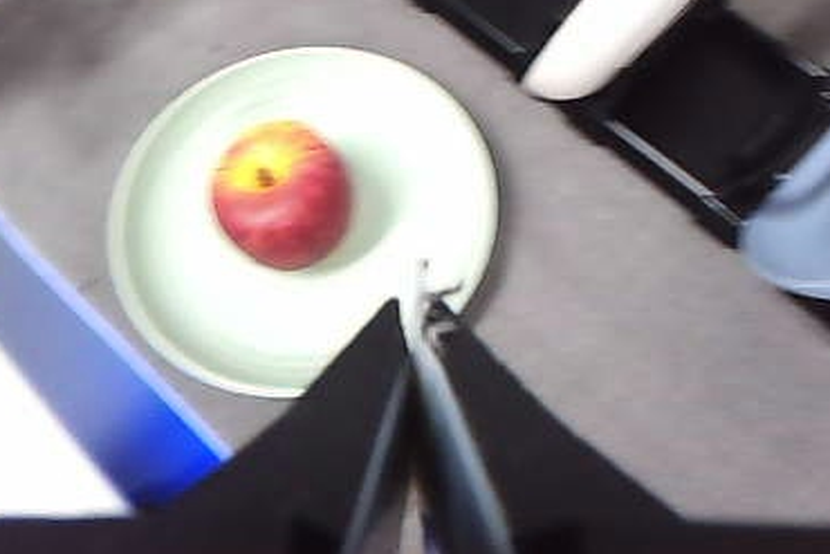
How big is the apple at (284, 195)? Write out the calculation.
Actual span ≈ 7.1 cm
Edges: (234, 145), (334, 245)
Span in pixels = √((334 − 234)² + (245 − 145)²) = 141 px
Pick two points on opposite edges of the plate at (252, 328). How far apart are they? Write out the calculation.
Actual span ≈ 20.7 cm
Edges: (124, 304), (471, 119)
Span in pixels = √((471 − 124)² + (304 − 119)²) = 393 px
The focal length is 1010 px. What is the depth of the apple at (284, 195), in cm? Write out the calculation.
Depth = focal length × actual span / span in pixels = 1010 × 7.1 / 141 = 50.9 cm
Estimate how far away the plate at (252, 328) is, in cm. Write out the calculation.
Depth = focal length × actual span / span in pixels = 1010 × 20.7 / 393 = 53.2 cm
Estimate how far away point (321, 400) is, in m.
0.098
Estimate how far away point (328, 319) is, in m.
0.518
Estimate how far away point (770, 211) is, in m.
0.518
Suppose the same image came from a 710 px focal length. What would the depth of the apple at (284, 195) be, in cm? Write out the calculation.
Depth = focal length × actual span / span in pixels = 710 × 7.1 / 141 = 35.8 cm
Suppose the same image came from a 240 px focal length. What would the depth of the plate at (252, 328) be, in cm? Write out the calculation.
Depth = focal length × actual span / span in pixels = 240 × 20.7 / 393 = 12.6 cm
